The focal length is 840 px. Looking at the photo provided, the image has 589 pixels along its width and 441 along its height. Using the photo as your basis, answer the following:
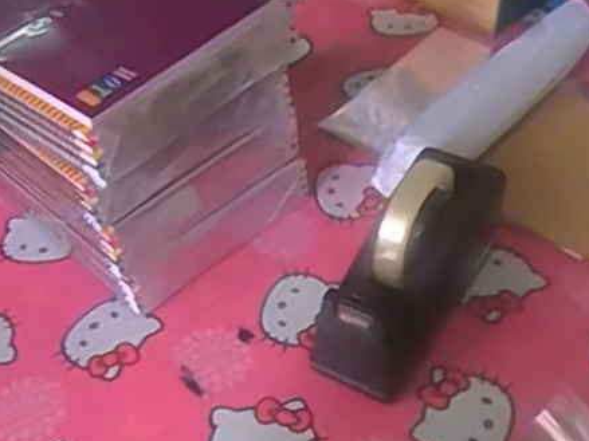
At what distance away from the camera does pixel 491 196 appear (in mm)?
714

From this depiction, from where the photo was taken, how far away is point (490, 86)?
2.738 ft

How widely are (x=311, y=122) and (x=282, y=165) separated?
16.1 centimetres

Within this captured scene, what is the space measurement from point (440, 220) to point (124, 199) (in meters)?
0.26

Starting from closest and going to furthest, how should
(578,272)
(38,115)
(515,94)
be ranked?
(38,115), (578,272), (515,94)

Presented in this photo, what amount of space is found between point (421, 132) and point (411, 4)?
1.250 feet

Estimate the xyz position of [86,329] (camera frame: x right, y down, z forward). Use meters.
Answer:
(-0.186, 0.097, 0.733)

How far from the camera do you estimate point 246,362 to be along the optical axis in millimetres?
700

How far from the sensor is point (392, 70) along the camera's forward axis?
1.02 meters

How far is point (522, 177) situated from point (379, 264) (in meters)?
0.30

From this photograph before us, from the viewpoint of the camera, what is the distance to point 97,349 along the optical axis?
716mm

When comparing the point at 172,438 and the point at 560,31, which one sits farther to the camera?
the point at 560,31

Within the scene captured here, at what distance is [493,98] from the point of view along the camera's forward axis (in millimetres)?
826

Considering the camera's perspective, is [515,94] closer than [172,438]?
No

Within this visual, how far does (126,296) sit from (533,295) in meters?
0.36

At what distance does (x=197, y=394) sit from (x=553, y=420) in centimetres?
27.8

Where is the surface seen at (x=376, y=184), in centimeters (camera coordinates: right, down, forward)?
(7.9, -3.4, 82.5)

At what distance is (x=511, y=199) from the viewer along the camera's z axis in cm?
90.3

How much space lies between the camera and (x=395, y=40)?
1.08 m

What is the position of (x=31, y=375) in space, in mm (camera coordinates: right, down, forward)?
(-226, 134, 700)

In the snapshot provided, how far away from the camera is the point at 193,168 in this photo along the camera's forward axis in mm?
707

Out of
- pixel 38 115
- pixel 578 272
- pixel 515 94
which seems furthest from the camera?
pixel 515 94

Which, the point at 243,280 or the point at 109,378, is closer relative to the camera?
the point at 109,378
